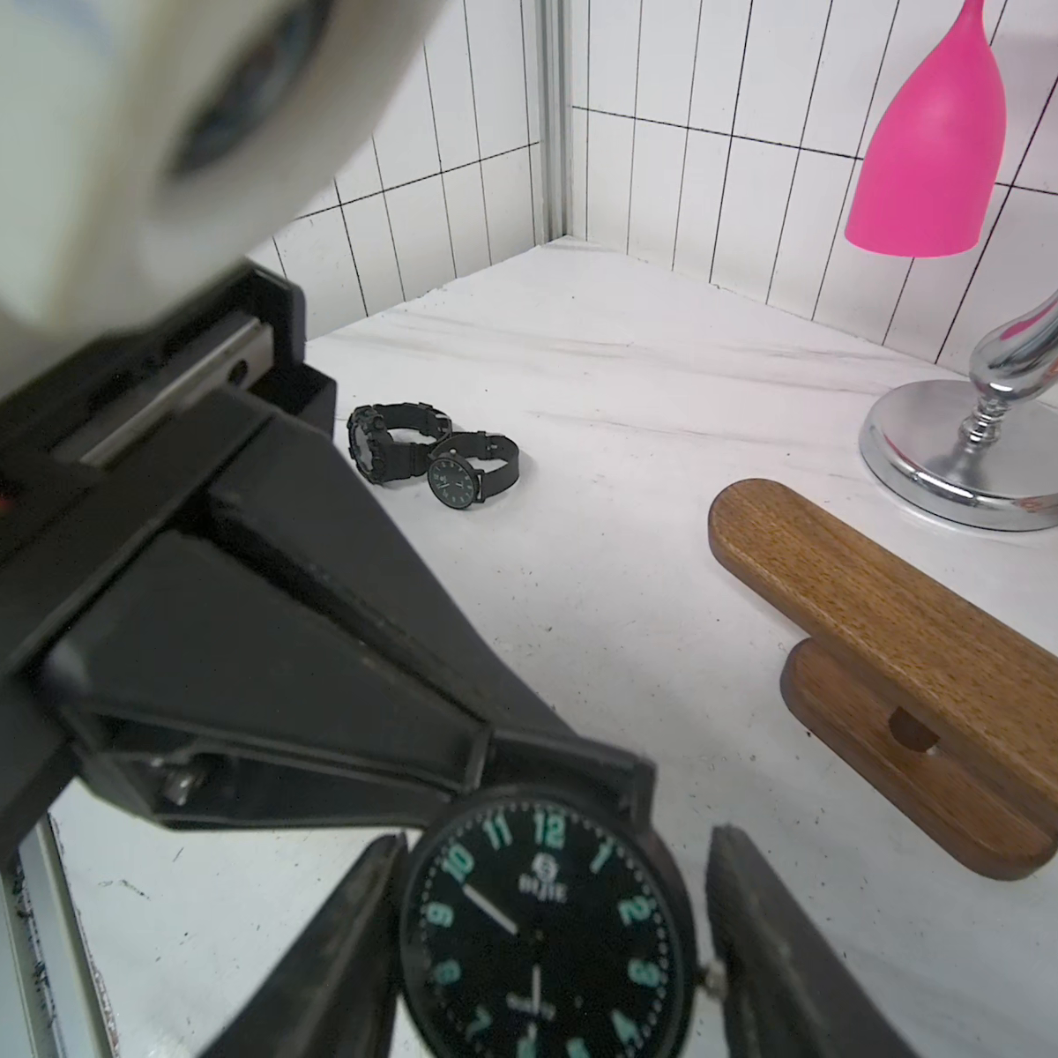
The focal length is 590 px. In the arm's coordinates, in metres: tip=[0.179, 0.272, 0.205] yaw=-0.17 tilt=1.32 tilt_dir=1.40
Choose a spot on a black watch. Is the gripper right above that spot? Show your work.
Black watch: pixel (542, 926)
Spot straight below the gripper: below the picture
Gap right in the picture: about -0.001 m
Gap up in the picture: about -0.014 m (measured parallel to the ground, though from here the point appears above the landing spot)
Picture right, in the arm's axes = (cos(yaw), sin(yaw)) = (cos(-0.17), sin(-0.17)) = (0.986, -0.169)
Picture up, in the arm's axes = (-sin(yaw), cos(yaw)) = (0.169, 0.986)
Move = gap right * picture right + gap up * picture up = -0.001 * (0.986, -0.169) + (-0.014) * (0.169, 0.986) = (-0.003, -0.014) m
New position = tip + move = (0.179, 0.272) + (-0.003, -0.014) = (0.176, 0.258) m
Distance to move = sqrt((-0.003)^2 + (-0.014)^2) = 0.014 m
Lined up (within 0.02 m)? 0.014 < 0.02, so yes
